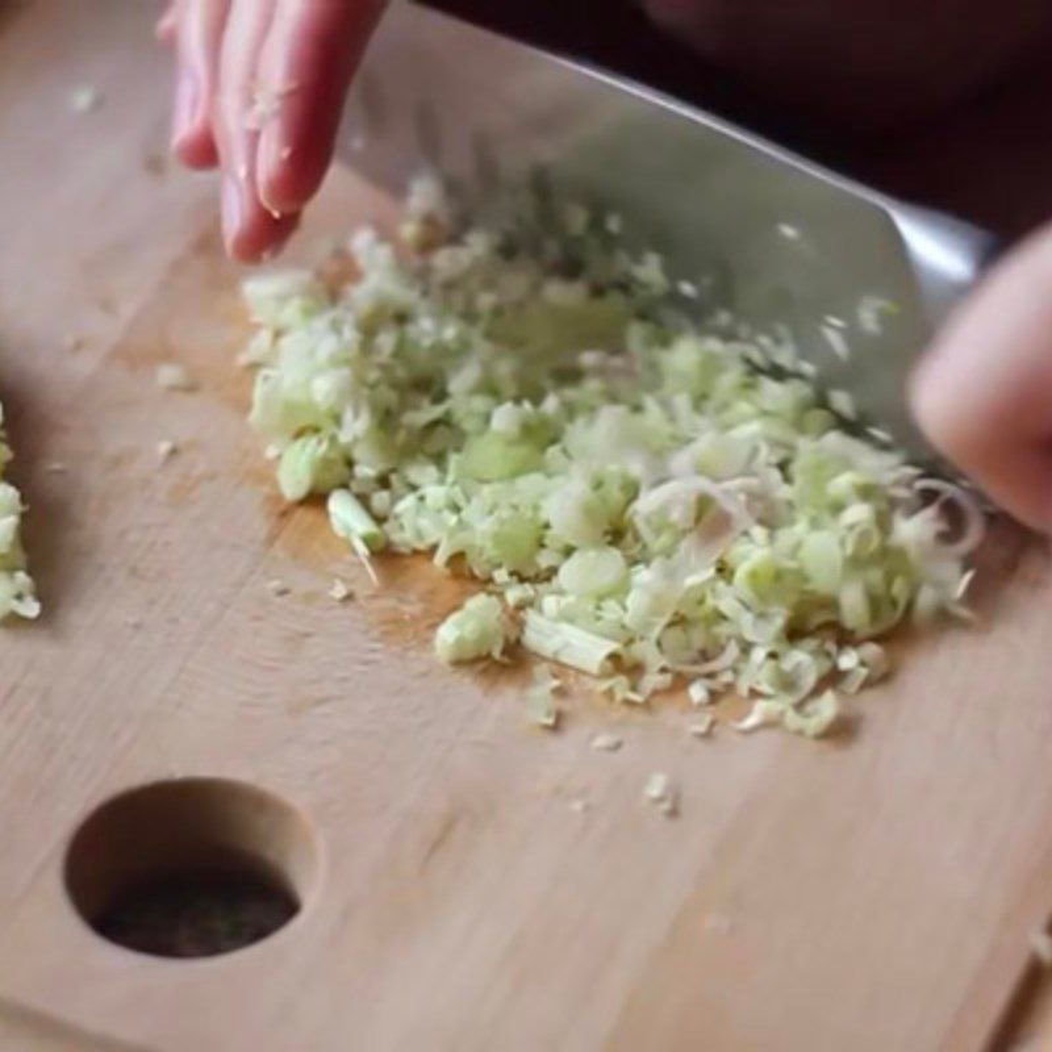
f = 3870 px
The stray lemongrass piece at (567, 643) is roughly 7 mm across.
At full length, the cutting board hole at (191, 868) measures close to 44 mm.
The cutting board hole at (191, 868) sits 679 mm from the camera.
